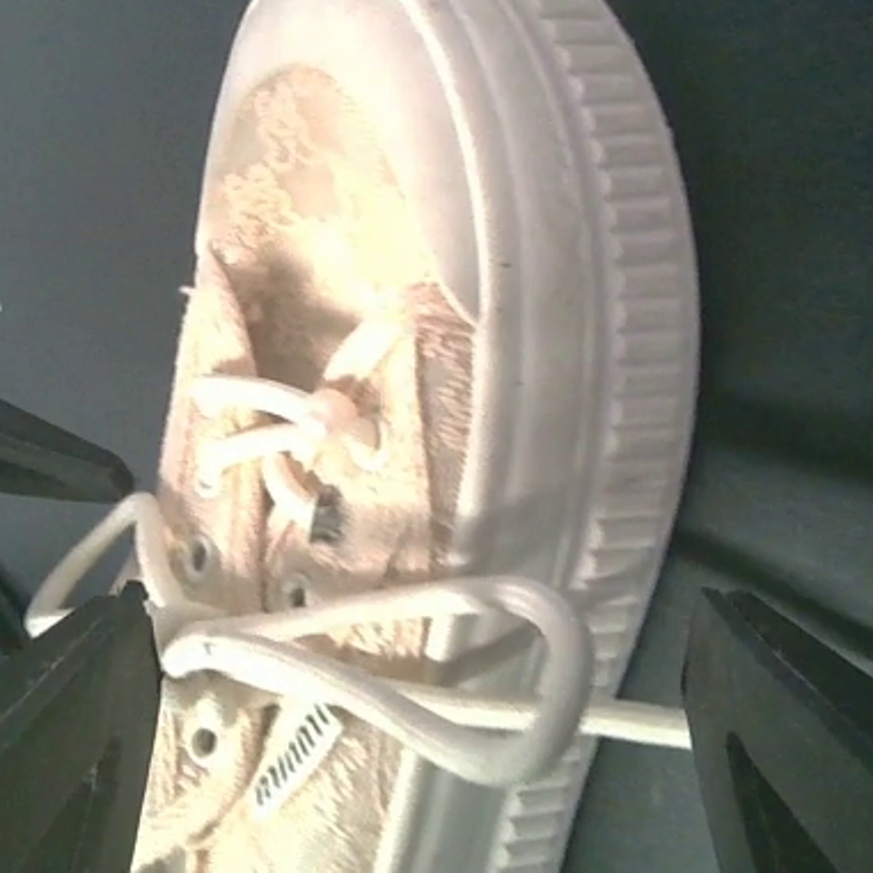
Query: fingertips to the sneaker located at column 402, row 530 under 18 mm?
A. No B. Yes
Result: A
